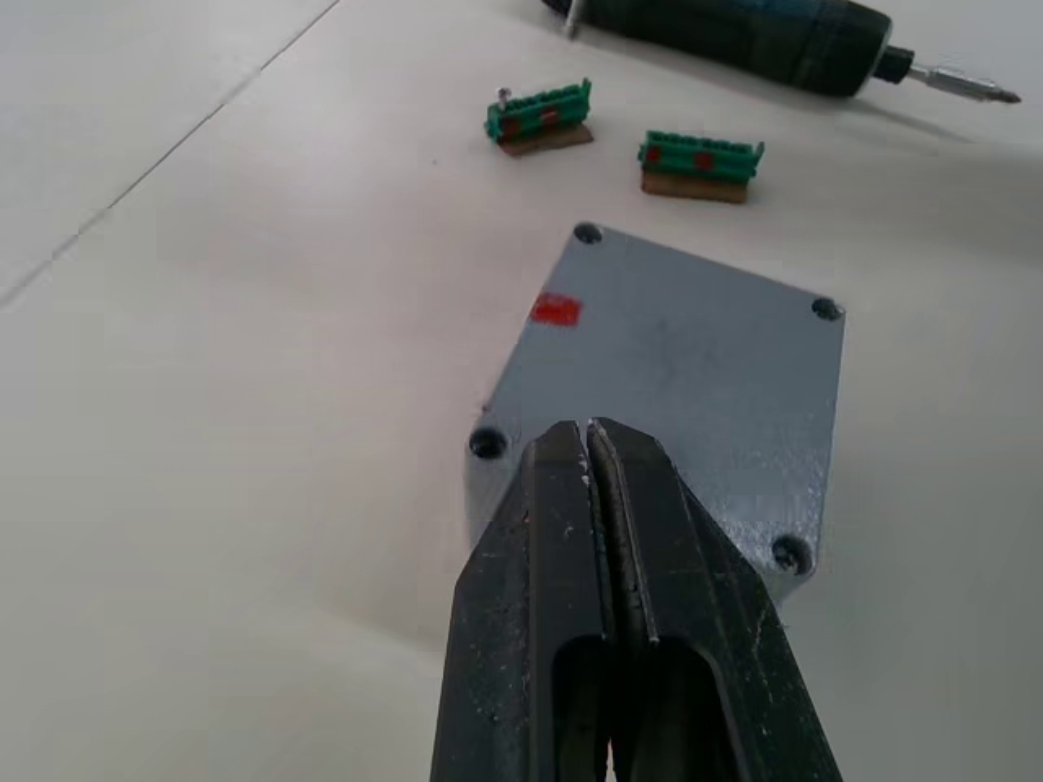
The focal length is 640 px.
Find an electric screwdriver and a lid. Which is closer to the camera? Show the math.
Electric screwdriver: at (734, 30), depth ~ 28.1 cm
Lid: at (685, 367), depth ~ 13.0 cm
Comparison: 13.0 < 28.1
Answer: lid
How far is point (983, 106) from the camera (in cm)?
29.7
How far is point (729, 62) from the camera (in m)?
0.30
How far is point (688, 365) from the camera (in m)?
0.13
